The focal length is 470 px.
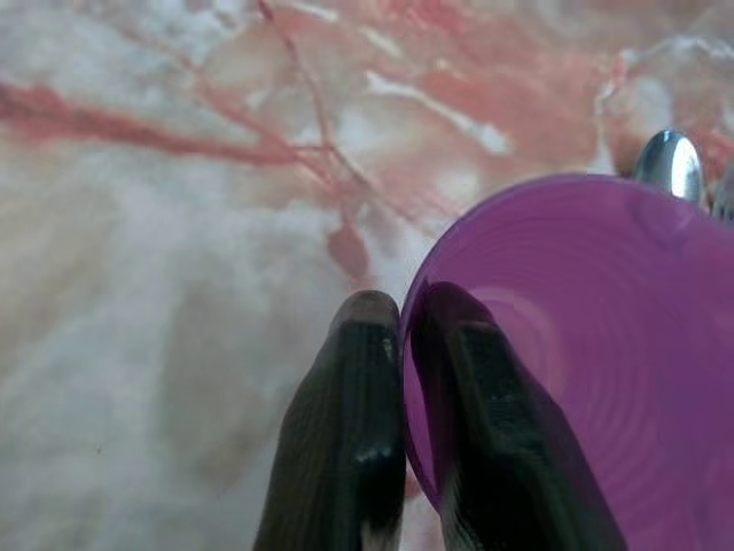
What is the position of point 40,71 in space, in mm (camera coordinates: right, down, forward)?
(-123, -76, 172)

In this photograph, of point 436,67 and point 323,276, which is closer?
point 323,276

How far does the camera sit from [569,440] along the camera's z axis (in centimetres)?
6.4

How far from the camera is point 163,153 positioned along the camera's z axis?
17.1 cm

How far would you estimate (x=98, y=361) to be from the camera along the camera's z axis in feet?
0.456

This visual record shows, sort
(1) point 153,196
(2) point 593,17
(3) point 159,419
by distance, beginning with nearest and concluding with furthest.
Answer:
(3) point 159,419
(1) point 153,196
(2) point 593,17

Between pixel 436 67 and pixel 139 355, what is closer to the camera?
pixel 139 355

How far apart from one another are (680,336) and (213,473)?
13.4 cm

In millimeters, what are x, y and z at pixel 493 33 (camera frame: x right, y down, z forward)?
(67, -133, 254)

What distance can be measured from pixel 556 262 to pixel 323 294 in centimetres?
7.8

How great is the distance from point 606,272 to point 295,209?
0.355 feet

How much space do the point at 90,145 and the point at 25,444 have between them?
0.101 metres

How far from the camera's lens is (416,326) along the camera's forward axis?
0.093m

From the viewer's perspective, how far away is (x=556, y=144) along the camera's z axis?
23.2 cm

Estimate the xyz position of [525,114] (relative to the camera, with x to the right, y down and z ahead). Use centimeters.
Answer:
(7.8, -8.2, 23.5)

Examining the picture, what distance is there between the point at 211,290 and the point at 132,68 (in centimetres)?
10.0

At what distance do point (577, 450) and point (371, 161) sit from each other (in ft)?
0.500

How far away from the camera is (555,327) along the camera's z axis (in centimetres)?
14.1

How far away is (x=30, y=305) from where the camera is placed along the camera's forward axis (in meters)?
0.140

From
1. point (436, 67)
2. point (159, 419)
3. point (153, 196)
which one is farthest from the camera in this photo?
point (436, 67)

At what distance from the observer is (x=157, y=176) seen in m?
0.167

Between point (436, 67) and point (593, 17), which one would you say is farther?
point (593, 17)

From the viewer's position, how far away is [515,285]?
14.3 cm
